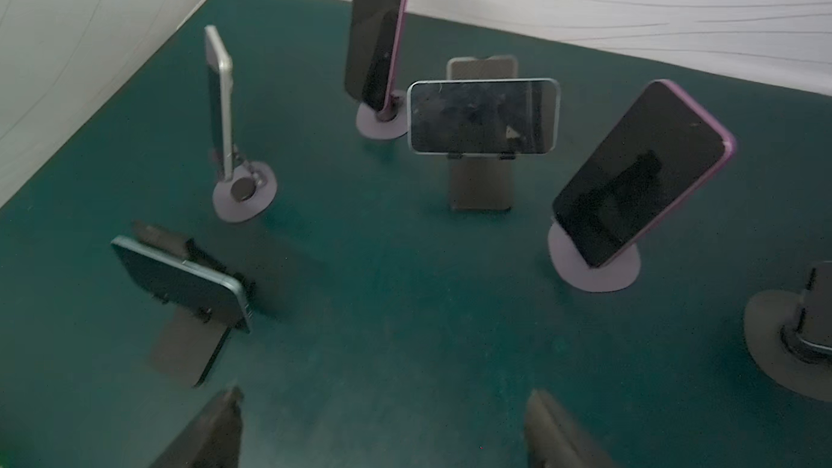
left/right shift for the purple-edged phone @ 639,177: Right by 19.8 centimeters.
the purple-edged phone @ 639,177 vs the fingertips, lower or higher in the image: Higher.
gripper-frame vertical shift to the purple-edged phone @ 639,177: Down by 4.8 centimeters.
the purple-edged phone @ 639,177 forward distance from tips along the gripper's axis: 21.2 centimeters.
